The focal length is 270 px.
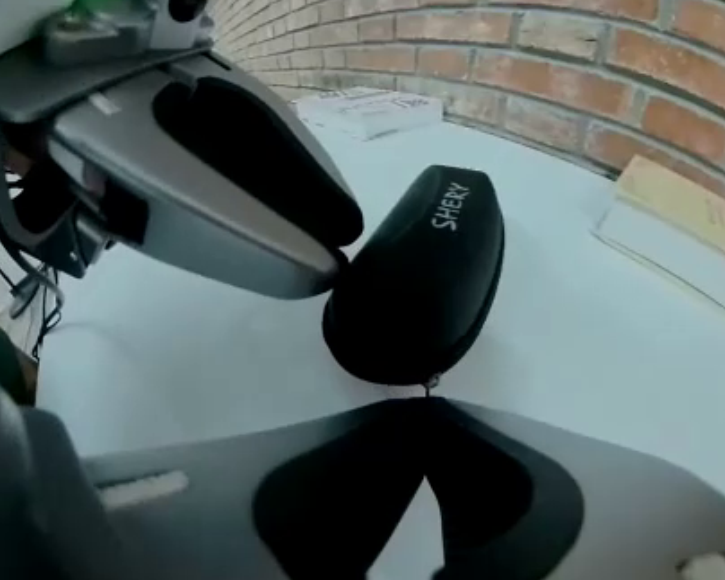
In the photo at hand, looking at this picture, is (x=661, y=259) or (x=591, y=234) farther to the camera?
(x=591, y=234)

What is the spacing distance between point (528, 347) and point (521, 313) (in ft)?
0.079

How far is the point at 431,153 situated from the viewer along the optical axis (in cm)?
31.3

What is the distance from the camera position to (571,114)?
9.13 inches

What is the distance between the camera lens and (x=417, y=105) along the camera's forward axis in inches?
14.49

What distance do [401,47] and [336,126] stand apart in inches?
8.15

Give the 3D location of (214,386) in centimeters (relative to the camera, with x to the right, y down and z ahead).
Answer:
(-8.7, 5.5, 15.1)

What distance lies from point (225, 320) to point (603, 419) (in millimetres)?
230

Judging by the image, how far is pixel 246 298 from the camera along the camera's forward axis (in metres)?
0.193

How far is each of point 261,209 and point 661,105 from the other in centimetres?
38.2

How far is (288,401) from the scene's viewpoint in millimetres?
139

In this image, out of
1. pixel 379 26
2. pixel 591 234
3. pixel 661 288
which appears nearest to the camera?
pixel 661 288

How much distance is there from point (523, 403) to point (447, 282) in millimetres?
72

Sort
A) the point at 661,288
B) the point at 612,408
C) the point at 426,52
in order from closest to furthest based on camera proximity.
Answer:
the point at 612,408, the point at 661,288, the point at 426,52

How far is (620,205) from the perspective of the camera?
0.141 meters

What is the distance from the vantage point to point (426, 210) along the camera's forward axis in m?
0.132

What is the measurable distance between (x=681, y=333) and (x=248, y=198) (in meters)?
0.248

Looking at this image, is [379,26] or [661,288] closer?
[661,288]

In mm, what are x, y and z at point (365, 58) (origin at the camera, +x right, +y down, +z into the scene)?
(-20, -494, 477)

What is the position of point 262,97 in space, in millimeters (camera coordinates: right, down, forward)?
(-49, -84, 106)

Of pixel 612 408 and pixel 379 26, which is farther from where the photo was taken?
pixel 379 26

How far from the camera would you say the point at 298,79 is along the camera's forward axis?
0.751m

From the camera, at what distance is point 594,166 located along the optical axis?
9.53 inches
